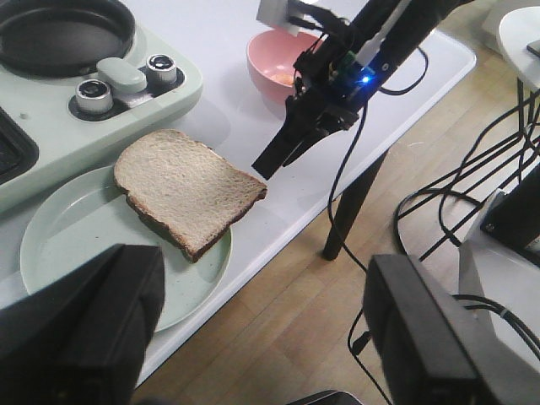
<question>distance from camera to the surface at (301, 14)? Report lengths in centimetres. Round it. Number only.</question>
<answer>35</answer>
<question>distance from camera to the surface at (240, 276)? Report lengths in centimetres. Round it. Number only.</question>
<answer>41</answer>
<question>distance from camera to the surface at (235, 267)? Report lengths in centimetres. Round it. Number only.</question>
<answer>42</answer>
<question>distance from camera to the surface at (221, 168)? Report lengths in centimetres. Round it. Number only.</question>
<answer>44</answer>
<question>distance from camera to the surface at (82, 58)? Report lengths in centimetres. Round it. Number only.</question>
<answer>47</answer>
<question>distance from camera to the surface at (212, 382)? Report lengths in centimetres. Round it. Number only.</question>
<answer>107</answer>
